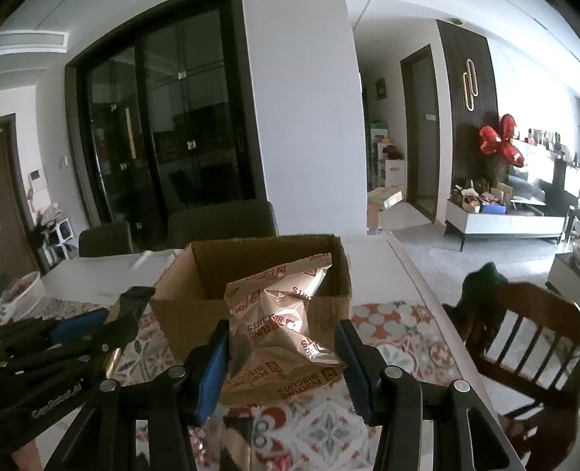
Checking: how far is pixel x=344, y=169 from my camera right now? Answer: 1.34 metres.
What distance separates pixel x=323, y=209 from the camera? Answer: 1.44 metres.
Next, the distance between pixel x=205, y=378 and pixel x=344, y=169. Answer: 1.38 metres.
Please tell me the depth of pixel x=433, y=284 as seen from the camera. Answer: 1.52 metres.
